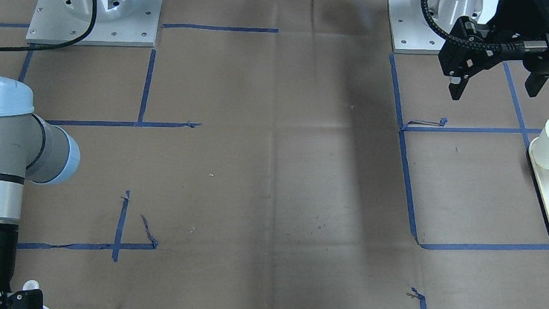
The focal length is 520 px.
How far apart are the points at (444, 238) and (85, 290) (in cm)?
58.4
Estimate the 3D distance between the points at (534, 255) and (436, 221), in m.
0.169
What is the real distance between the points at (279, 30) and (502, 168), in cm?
53.1
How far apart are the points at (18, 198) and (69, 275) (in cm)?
30.7
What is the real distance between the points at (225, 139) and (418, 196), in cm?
36.5
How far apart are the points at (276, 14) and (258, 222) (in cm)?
48.7
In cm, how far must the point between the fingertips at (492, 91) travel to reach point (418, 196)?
34.4
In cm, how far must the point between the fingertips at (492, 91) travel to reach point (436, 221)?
34.4
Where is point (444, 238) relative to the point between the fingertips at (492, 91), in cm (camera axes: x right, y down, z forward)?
1.5, 20.6, 27.7
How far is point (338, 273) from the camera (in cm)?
83.5
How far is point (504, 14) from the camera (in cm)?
48.6
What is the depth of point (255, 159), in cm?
93.6
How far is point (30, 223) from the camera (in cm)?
85.9
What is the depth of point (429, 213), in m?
0.897
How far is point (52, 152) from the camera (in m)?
0.622
